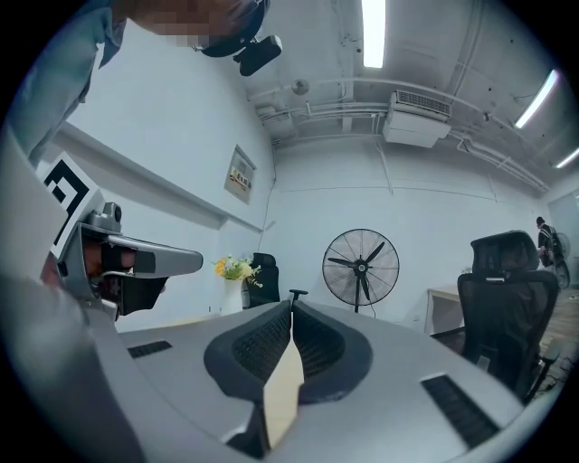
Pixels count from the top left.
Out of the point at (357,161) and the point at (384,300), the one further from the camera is the point at (357,161).
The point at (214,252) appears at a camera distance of 1.28 metres.
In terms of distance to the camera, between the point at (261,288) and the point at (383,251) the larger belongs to the point at (261,288).
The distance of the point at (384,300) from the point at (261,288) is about 1.58 metres.
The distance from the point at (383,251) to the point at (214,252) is 1.75 metres.
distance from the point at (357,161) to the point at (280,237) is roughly 1.74 metres
